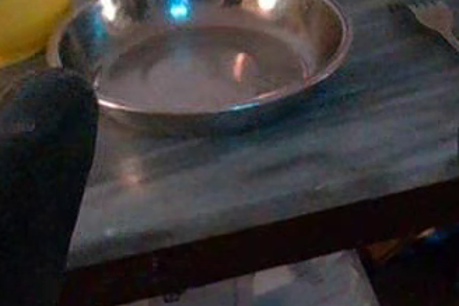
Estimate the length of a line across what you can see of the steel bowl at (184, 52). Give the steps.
True size ≈ 15.0 cm
Edges: (48, 58), (348, 47)
Size in pixels = sqrt((348 - 48)^2 + (58 - 47)^2) = 300 px
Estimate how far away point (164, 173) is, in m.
0.252
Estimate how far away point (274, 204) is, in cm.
23.9
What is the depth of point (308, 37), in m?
0.333
